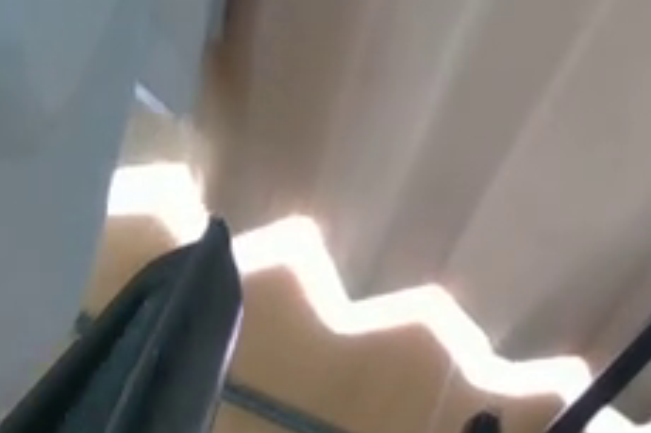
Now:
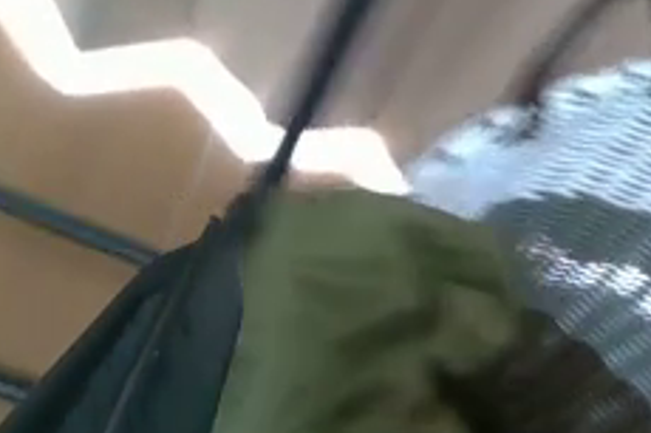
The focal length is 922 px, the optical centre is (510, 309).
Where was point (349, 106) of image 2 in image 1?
[562, 343]
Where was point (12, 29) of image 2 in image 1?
[303, 281]
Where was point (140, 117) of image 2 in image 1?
[396, 348]
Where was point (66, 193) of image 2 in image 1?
[343, 415]
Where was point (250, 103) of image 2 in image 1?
[480, 337]
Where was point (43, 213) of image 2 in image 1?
[327, 432]
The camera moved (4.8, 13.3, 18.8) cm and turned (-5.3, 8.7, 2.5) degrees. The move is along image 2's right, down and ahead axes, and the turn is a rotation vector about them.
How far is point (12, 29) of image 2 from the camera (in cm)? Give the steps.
Match in image 1: (303, 281)
Lens distortion: too large to triangulate
Depth by eye ≈ 78.9 cm
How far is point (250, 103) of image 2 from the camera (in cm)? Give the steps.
Match in image 1: (480, 337)
Lens distortion: small
With the camera's turn undone = (480, 337) rotated by (5.3, -8.7, -2.5) degrees = (337, 256)
Shift in y = 256 − 103 = 153 px
Pixels from centre = 256 − 309 = -53 px
Depth = (focal length × move down − pixels from centre × move ahead) / shift = (922 × 13.3 − (-53) × 18.8) / 153 = (12262.6 − (-996.4)) / 153 = 13259 / 153 = 86.7 cm
